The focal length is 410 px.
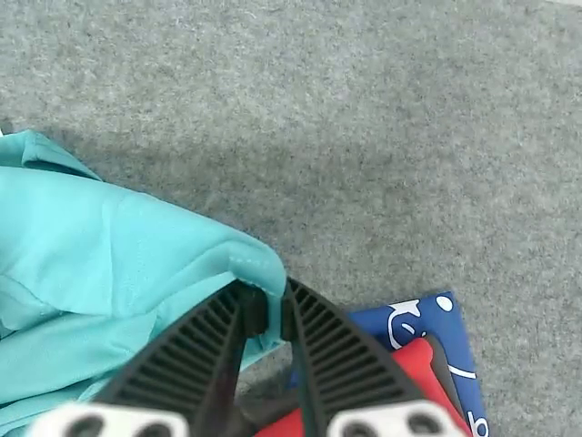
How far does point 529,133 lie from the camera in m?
0.311

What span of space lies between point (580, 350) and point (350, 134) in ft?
0.737

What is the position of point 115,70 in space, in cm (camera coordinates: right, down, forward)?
(-11.5, -9.6, 27.7)

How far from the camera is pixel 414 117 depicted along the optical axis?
299 mm

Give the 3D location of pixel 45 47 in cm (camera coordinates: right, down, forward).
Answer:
(-16.0, -11.1, 27.4)

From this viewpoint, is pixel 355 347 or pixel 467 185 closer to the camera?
pixel 355 347

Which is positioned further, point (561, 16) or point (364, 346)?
point (561, 16)

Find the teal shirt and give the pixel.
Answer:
[109, 264]

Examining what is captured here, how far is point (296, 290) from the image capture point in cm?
12.3

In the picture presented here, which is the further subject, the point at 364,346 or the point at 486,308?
the point at 486,308

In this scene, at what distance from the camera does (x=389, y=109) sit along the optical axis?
298 mm

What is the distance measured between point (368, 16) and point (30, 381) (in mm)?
308

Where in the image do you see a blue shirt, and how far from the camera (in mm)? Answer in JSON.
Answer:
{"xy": [419, 308], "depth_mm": 268}

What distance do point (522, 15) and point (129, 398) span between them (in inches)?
14.79

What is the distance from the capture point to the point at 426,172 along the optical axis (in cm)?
29.5

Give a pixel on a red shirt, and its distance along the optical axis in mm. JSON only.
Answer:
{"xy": [414, 360], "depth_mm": 230}

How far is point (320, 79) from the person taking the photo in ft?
0.963

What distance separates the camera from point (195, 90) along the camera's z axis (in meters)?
0.281

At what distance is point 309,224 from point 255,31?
0.142 m

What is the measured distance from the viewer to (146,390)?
0.084 metres
